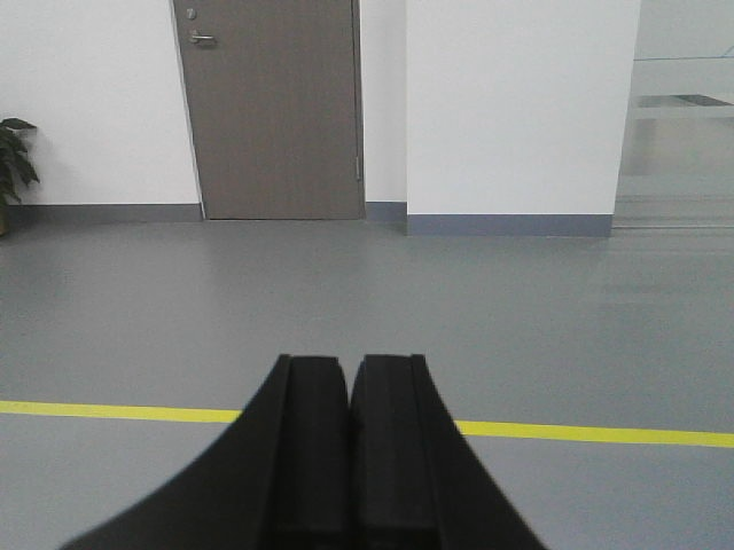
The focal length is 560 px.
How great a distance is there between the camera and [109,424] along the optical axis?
5.087 ft

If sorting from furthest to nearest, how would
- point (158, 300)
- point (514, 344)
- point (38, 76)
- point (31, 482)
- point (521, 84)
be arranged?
point (38, 76) > point (521, 84) > point (158, 300) > point (514, 344) > point (31, 482)

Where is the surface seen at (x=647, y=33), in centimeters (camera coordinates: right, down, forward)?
(125.7, -92.7, 243.2)

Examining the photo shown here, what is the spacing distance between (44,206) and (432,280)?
91.20 inches

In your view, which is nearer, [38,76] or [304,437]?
[304,437]

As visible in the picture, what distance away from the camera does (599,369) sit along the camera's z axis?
1677mm

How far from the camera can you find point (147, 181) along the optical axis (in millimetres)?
3125

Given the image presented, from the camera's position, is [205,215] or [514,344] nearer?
[514,344]

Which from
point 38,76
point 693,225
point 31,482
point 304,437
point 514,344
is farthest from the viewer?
point 38,76

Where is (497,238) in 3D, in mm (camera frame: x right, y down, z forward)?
(686, -54, 2697)

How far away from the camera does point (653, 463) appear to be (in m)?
1.323

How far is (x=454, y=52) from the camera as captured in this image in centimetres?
245.8

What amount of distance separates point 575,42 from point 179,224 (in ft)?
7.099

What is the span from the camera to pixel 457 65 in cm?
247.7

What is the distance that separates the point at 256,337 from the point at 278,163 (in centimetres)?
130.4

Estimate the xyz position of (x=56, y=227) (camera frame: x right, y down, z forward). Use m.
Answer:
(-1.656, -0.128, 3.184)

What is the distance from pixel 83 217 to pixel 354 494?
3.516 m

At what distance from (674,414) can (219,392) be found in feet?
4.066

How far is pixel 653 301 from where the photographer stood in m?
2.046

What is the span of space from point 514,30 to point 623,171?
843 mm

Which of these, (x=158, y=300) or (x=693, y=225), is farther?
(x=693, y=225)

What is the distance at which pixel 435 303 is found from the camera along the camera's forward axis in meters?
2.116

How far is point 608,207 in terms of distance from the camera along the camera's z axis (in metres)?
2.628
